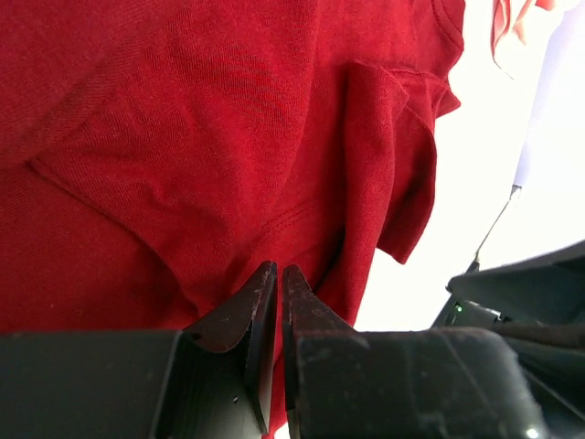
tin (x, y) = not in this picture
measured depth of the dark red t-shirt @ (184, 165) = 4.5 inches
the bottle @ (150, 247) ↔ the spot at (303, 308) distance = not in frame
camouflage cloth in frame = no
